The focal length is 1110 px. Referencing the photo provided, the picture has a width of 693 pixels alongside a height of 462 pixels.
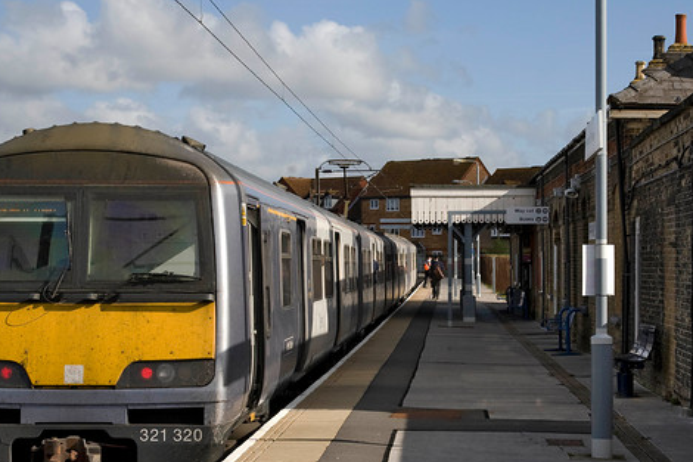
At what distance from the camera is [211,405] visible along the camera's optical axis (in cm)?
788

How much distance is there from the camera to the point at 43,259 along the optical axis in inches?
319

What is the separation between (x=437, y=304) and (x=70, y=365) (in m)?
37.9

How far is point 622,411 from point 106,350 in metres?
7.56

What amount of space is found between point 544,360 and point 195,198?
43.3ft

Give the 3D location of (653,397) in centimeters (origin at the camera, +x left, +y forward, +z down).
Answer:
(-406, 1450, 220)

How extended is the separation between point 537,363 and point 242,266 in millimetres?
11901

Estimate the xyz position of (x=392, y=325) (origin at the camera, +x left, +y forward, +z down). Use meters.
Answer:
(-1.30, 30.93, 2.64)

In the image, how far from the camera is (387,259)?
32.2 meters

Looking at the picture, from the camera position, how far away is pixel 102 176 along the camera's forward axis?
8275 mm

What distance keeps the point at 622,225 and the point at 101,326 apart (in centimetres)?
1121

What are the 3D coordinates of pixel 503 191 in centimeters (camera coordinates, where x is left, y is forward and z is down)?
(-488, 3442, -123)

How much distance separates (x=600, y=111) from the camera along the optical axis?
10.2 meters

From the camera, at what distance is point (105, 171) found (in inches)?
326

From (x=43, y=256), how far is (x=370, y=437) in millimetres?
4142

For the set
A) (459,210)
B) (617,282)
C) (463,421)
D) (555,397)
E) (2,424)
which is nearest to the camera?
(2,424)

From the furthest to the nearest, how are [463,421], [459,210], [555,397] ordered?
[459,210]
[555,397]
[463,421]

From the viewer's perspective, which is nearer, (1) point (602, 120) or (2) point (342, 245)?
(1) point (602, 120)

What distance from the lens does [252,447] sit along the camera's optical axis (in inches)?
403

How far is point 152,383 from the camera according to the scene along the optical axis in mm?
7809

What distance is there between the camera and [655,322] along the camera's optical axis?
49.3 feet

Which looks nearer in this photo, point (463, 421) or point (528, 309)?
point (463, 421)

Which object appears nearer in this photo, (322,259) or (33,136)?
(33,136)
